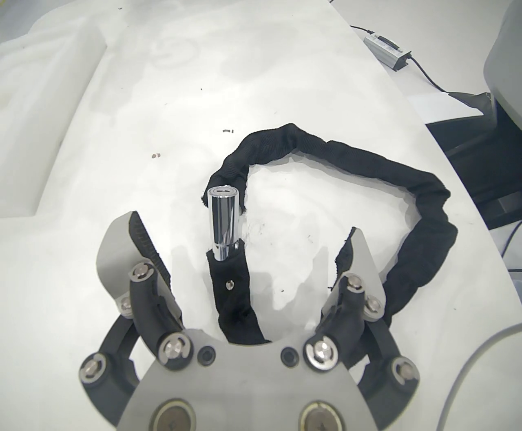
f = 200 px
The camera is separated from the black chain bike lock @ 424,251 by 5.2in.
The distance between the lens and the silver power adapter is 41.3in.
